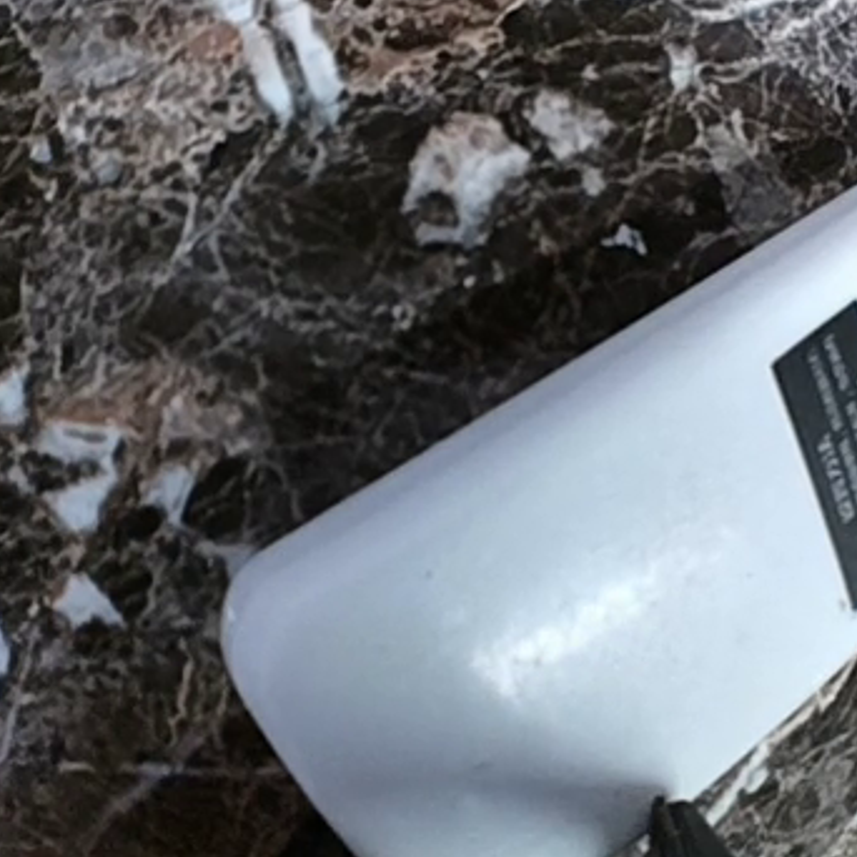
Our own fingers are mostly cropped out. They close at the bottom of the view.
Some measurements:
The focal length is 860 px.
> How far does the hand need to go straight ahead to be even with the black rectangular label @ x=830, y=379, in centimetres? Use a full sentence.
The remaining forward travel before the fingers are even with the black rectangular label @ x=830, y=379 is 2.6 centimetres.
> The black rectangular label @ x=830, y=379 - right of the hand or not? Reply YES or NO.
YES
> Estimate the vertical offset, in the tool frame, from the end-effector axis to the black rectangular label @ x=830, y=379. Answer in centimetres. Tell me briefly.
Move the gripper 4.9 centimetres up.
